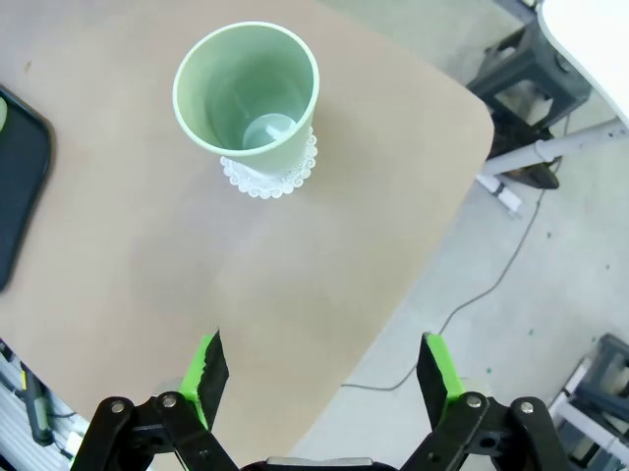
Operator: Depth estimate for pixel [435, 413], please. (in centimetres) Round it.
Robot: 11
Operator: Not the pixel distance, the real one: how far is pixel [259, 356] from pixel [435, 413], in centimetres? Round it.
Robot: 28
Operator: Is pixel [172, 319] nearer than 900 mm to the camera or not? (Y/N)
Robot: Y.
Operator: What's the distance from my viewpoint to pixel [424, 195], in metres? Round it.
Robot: 0.35
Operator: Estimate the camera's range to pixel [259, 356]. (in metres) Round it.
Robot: 0.36
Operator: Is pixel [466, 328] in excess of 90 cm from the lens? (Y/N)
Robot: Y.
